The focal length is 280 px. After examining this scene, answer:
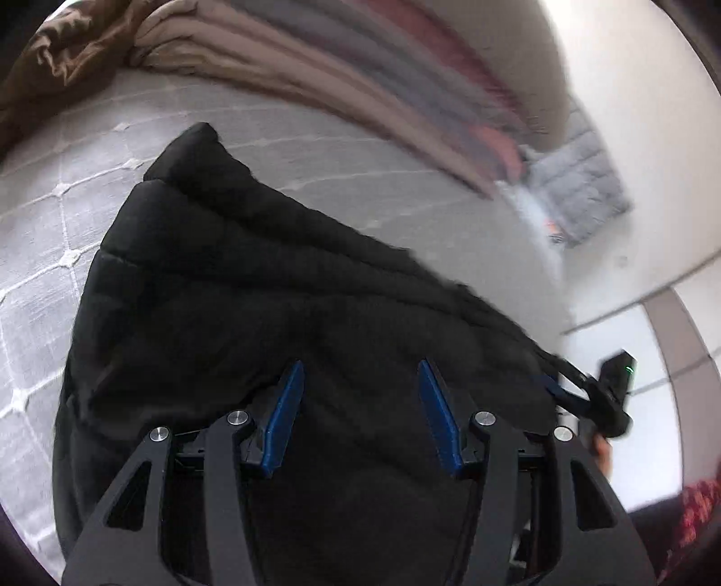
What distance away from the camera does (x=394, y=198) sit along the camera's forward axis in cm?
35.4

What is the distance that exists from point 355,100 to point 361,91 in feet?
0.06

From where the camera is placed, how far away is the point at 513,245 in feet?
2.06

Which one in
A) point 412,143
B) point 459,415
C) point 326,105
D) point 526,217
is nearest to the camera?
point 459,415

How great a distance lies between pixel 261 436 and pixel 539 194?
1.67m

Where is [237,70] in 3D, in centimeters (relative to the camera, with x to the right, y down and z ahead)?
(-14.1, -25.9, 22.0)

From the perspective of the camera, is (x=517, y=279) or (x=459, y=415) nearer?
(x=459, y=415)

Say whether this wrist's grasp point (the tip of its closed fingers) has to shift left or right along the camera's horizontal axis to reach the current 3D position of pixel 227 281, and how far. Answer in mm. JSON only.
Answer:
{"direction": "left", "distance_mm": 82}

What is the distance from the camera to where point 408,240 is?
1.102 feet

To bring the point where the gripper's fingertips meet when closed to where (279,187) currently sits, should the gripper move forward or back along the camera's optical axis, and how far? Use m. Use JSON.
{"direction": "forward", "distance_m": 0.110}

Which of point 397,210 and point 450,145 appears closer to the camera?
point 397,210

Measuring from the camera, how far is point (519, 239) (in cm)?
69.8

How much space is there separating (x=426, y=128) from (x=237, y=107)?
302mm

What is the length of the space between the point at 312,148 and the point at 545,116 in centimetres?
47.3

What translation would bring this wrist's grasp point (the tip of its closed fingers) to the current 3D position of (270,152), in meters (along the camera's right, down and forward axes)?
(-0.091, -0.181, 0.119)

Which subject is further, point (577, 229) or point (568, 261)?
point (568, 261)

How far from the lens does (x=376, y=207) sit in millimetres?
321

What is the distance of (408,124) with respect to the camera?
0.38 metres

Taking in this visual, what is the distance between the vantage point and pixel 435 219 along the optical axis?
40.4 cm

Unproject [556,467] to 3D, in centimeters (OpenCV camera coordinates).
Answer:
(5.2, 4.6, 4.9)

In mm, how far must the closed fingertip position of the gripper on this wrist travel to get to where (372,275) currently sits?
120

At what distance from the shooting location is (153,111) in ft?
0.58

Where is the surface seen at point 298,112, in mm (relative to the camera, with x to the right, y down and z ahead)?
(-79, -238, 303)

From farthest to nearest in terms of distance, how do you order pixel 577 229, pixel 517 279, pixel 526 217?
pixel 577 229, pixel 526 217, pixel 517 279

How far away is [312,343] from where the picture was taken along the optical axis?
191mm

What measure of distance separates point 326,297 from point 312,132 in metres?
0.23

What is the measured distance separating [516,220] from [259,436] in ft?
3.01
